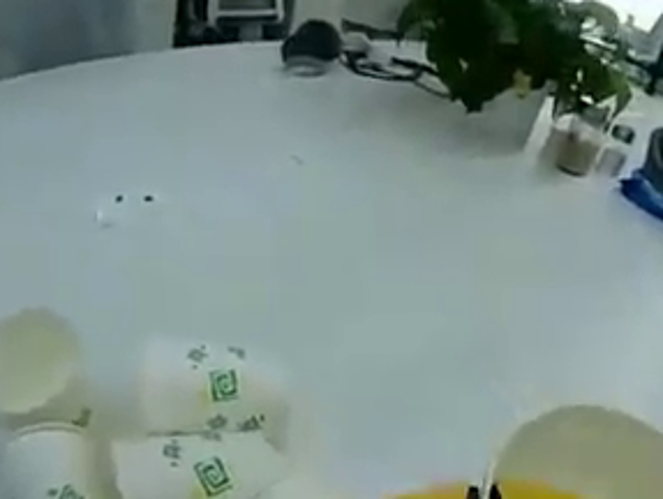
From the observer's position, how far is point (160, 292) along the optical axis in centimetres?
39.9

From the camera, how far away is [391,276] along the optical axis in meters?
0.45

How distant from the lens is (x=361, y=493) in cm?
27.3

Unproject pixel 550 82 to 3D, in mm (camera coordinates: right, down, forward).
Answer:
(339, -274, 696)

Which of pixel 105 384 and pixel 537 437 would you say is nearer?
pixel 537 437

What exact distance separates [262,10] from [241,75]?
2.18 m

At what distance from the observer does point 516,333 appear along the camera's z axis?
0.40m

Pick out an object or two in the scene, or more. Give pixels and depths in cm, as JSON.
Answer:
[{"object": "potted plant", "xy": [511, 35], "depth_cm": 60.8}, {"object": "white paper cup", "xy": [604, 481], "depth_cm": 10.7}]

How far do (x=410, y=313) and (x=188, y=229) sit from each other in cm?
23.1

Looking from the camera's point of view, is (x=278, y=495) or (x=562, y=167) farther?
(x=562, y=167)

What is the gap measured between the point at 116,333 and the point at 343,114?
532 mm

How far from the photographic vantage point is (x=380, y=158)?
0.65 m

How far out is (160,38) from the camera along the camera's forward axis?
2.46 meters

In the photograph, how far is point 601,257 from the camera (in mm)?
516

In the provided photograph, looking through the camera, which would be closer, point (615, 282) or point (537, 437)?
point (537, 437)

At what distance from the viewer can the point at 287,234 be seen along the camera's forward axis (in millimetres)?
484

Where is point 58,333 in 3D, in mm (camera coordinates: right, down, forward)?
(-154, 43, 238)

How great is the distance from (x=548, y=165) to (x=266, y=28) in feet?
8.38
